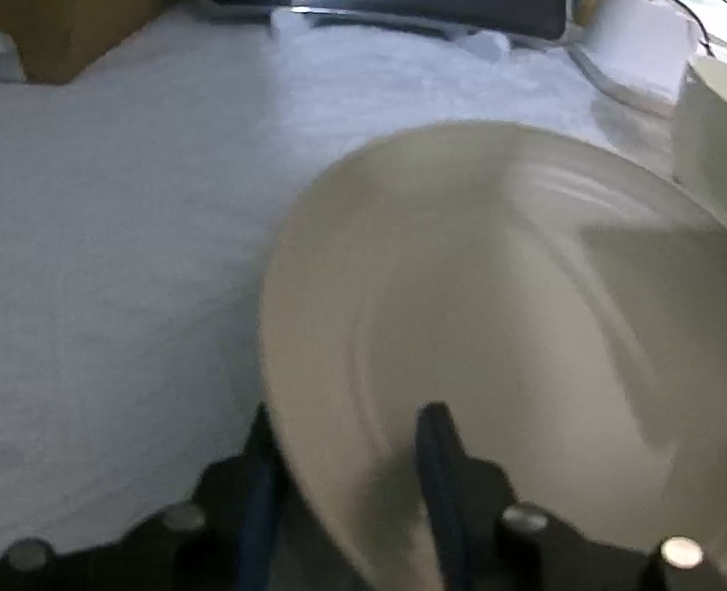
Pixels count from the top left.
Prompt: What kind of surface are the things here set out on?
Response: They are on a surface covered with a pale, whitish cloth.

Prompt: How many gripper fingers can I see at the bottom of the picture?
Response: Two fingers

Prompt: How far off is the cardboard box at <45, 2> from whoever took this picture?
Response: Somewhere near 184 mm.

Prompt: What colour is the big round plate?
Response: The plate is a cream or beige colour.

